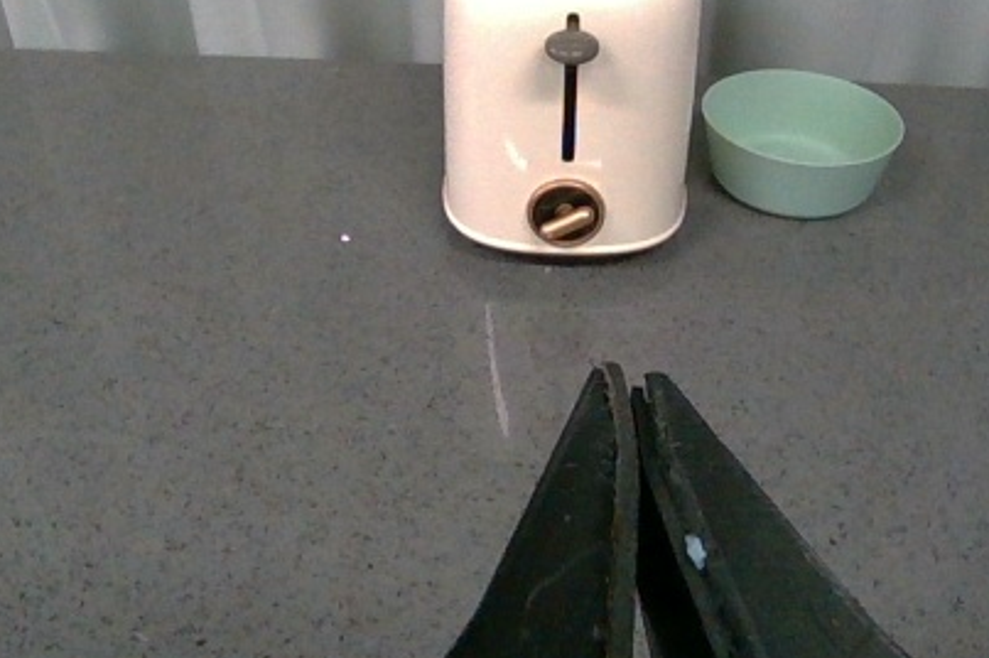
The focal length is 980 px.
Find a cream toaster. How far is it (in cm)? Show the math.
Location: (570, 38)
Edge pixels: (446, 53), (696, 67)
Size in the image = √((696 − 446)² + (67 − 53)²) = 250 px
True size ≈ 12.1 cm
Depth = focal length × true size ÷ size in the image = 980 × 12.1 ÷ 250 = 47.4 cm
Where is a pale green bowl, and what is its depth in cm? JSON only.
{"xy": [806, 141], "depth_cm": 64.9}
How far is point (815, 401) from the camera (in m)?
0.449
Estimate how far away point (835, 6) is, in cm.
70.1
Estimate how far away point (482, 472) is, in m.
0.409
